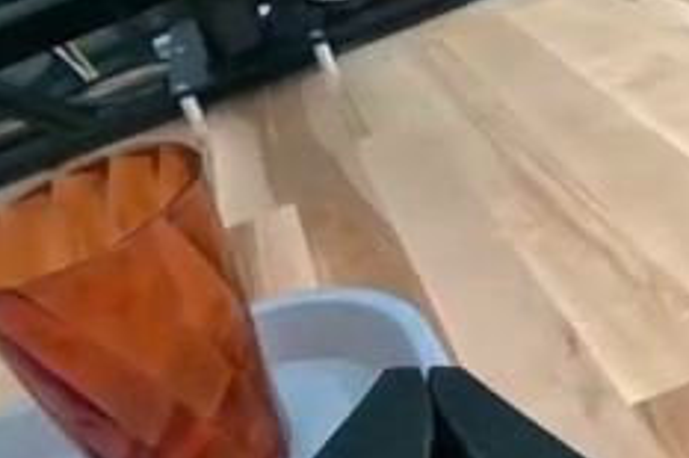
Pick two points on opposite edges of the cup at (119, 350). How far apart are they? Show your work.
Actual span: about 7.2 cm
Edge pixels: (21, 383), (246, 308)
Span in the image = sqrt((246 - 21)^2 + (383 - 308)^2) = 237 px
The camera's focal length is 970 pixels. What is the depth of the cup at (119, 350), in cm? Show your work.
Distance = focal length * actual span / span in the image = 970 * 7.2 / 237 = 29.5 cm
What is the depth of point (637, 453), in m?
0.296
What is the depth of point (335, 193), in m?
0.522
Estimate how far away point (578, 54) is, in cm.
56.9
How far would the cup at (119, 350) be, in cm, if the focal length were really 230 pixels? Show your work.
Distance = focal length * actual span / span in the image = 230 * 7.2 / 237 = 7.0 cm
